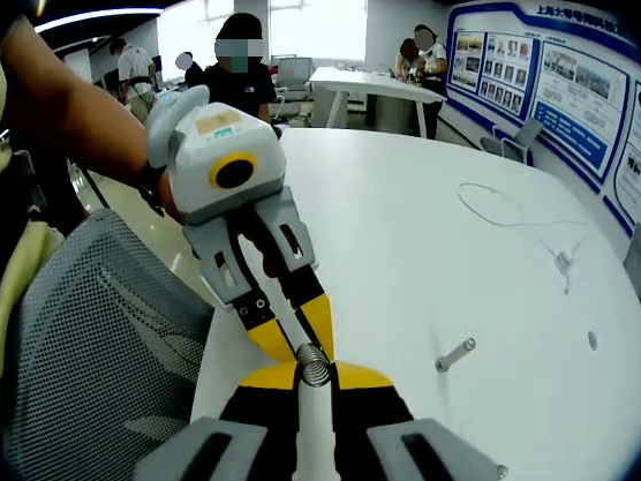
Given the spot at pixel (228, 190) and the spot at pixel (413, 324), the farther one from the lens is the spot at pixel (413, 324).
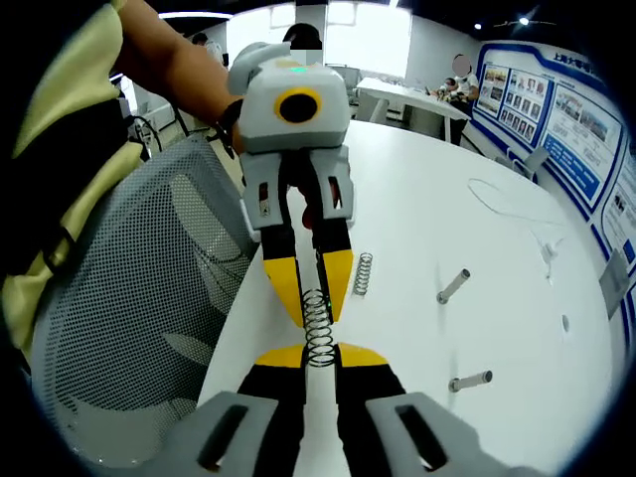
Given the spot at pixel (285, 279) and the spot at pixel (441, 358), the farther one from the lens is the spot at pixel (441, 358).
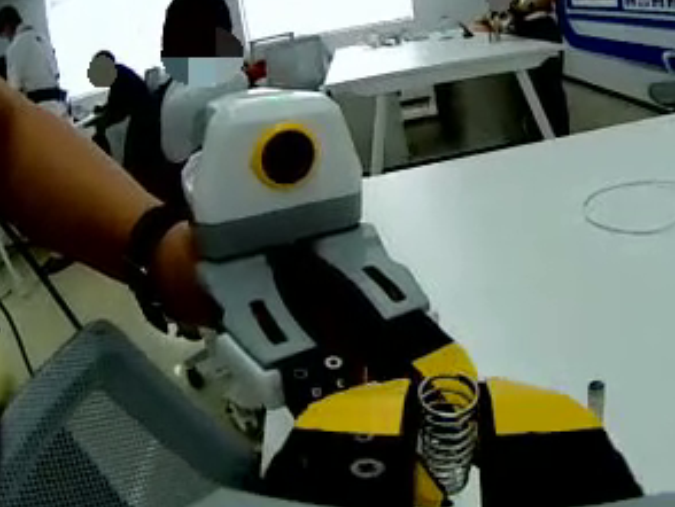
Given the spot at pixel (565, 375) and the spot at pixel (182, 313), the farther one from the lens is the spot at pixel (565, 375).
